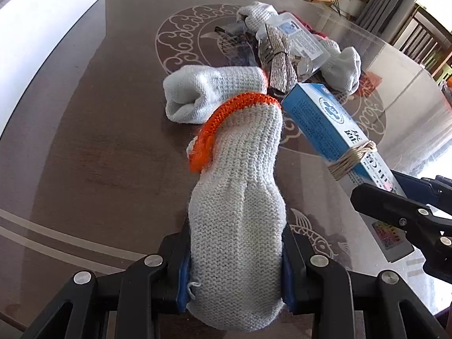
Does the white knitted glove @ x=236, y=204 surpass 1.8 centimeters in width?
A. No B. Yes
B.

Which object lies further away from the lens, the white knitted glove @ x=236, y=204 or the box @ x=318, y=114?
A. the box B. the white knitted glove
A.

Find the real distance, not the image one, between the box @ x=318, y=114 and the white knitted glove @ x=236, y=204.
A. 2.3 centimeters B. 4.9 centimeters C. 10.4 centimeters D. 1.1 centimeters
C.

